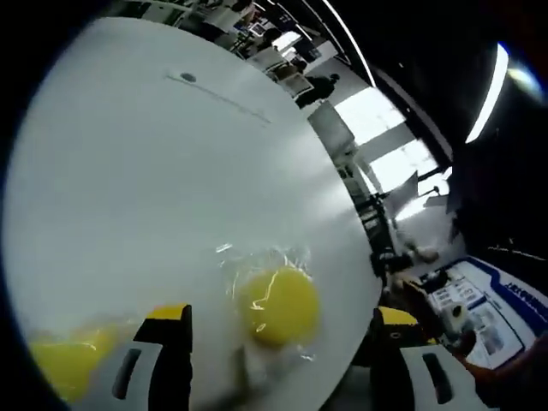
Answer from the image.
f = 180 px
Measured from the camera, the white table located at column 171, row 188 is 0.138 meters away.
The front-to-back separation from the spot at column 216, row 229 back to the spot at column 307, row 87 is 1.936 meters.
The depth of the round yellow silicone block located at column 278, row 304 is 0.153 meters.
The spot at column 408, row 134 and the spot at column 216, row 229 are 4.733 meters apart.
